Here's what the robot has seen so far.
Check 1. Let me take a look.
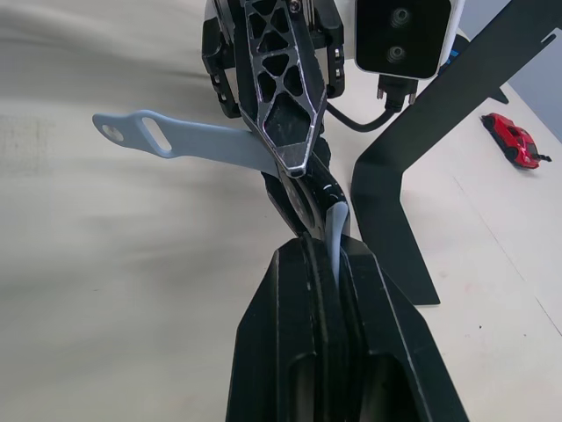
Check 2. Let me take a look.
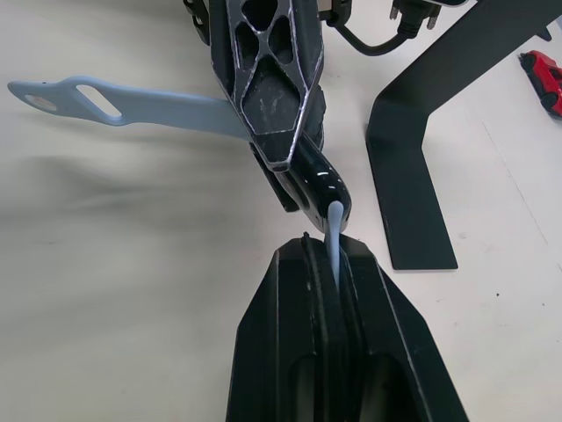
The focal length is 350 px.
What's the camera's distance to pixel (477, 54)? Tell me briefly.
Somewhere near 194 mm.

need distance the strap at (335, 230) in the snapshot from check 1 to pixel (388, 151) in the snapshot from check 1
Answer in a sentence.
They're about 209 mm apart.

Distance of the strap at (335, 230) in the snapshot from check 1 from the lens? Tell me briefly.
Somewhere near 82 mm.

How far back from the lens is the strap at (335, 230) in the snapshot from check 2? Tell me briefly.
78 mm.

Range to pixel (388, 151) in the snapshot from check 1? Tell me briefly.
272 mm, roughly.

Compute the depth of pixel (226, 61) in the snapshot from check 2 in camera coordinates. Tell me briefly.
81 mm or so.

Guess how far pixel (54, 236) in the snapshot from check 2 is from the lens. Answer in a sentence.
It's 132 mm away.

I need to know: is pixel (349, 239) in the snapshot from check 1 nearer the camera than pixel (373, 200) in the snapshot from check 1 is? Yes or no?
yes

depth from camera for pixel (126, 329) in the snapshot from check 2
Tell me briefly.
Roughly 129 mm from the viewpoint.

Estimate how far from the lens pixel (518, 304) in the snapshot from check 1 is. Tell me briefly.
Estimated at 295 mm.

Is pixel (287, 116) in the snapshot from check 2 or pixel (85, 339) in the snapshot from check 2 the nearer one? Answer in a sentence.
Pixel (287, 116) in the snapshot from check 2 is closer.

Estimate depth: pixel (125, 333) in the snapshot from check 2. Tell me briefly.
Around 128 mm.

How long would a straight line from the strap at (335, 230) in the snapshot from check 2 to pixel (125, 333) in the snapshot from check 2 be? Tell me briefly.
roughly 95 mm

